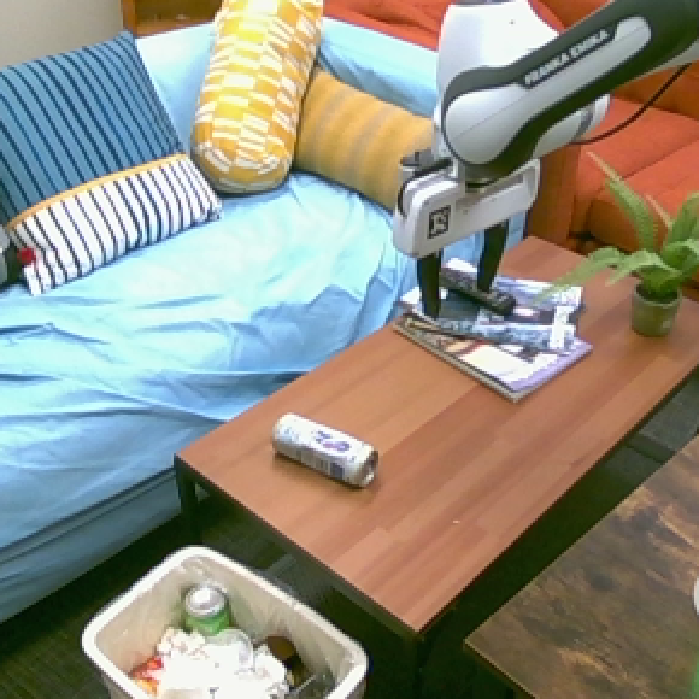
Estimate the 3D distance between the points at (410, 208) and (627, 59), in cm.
29.6
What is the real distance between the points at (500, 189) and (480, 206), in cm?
3.4
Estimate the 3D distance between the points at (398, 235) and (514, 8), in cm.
24.8
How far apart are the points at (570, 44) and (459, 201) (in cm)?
27.3
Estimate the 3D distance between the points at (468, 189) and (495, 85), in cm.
20.0
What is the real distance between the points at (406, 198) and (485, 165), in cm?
14.2
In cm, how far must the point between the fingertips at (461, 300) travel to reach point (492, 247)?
7.1
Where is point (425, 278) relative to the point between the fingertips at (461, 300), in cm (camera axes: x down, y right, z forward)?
-2.2, -4.6, -5.5
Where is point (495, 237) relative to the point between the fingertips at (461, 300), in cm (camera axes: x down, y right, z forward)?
-7.0, 3.6, -2.6
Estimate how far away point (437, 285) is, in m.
1.06
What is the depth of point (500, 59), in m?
0.91
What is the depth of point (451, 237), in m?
1.02
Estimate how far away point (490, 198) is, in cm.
104.1
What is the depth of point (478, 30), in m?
0.90
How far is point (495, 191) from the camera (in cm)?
104.5
